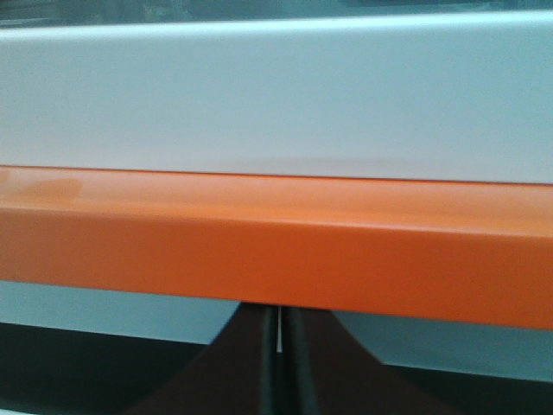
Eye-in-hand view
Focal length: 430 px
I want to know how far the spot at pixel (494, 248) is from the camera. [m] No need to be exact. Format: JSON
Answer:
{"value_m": 0.08}
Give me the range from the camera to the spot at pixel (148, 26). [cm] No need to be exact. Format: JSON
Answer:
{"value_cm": 10}
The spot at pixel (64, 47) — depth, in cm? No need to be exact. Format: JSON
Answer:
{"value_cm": 11}
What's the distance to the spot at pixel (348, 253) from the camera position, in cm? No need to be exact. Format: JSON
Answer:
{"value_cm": 9}
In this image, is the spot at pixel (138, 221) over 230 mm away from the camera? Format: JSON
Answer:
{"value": false}
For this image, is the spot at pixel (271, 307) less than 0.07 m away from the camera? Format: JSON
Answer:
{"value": false}
